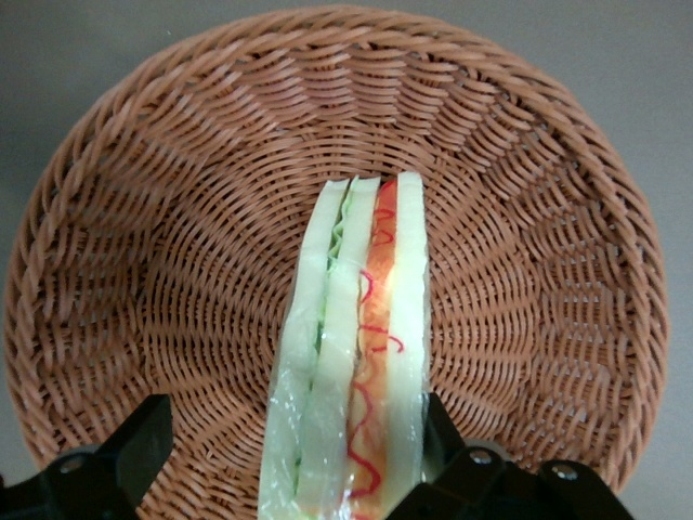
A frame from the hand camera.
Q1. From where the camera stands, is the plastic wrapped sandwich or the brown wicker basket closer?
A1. The plastic wrapped sandwich.

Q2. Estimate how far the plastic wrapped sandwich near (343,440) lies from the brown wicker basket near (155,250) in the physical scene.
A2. 14.4cm.

